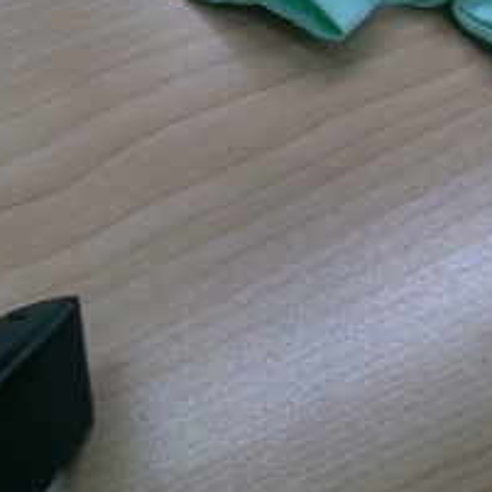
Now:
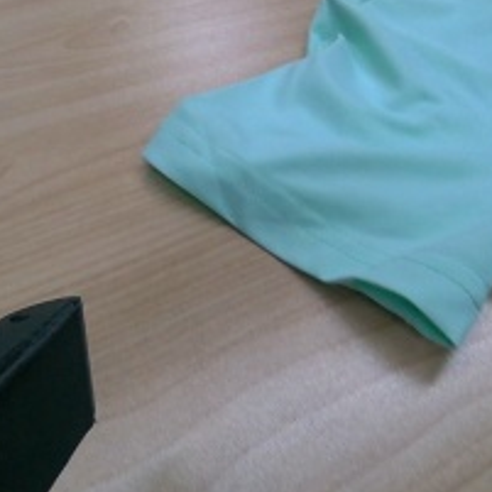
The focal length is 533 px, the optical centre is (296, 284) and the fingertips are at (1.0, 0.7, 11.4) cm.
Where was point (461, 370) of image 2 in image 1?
[355, 80]
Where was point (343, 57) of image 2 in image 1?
out of view
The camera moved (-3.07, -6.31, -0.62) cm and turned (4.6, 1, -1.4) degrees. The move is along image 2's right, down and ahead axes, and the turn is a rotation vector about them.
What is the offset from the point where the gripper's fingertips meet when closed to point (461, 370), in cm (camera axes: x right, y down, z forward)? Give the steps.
Match in image 1: (355, 80)
Lens distortion: small
With the camera's turn undone = (355, 80) rotated by (-4.6, -1, 1.4) degrees = (348, 129)
Parallax in y = 129 - 370 = -241 px
Pixels from centre = 129 - 284 = -155 px
Depth = (focal length × move down - pixels from centre × move ahead) / parallax = (533 × (-6.31) - (-155) × (-0.62)) / (-241) = (-3363.23 - 96.1) / (-241) = -3459.33 / (-241) = 14.4 cm
Right of the camera = (x - centre x) × depth / focal length = (461 - 296) × 14.4 / 533 = 4.5 cm
Down from the camera = (y - centre y) × depth / focal length = (370 - 284) × 14.4 / 533 = 2.3 cm
From the fingertips = (right, down, depth) - fingertips = (4.5, 2.3, 14.4) - (1.0, 0.7, 11.4) = (3.5, 1.6, 3.0) cm
Between the fingers? no
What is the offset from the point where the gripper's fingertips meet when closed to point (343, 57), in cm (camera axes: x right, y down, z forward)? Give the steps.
Match in image 1: out of view, so can't triangulate
Depth ≈ 20.6 cm
Right of the camera = (x - centre x) × depth / focal length = (343 - 296) × 20.6 / 533 = 1.8 cm
Down from the camera = (y - centre y) × depth / focal length = (57 - 284) × 20.6 / 533 = -8.8 cm
From the fingertips = (right, down, depth) - fingertips = (1.8, -8.8, 20.6) - (1.0, 0.7, 11.4) = (0.8, -9.5, 9.2) cm
Between the fingers? no
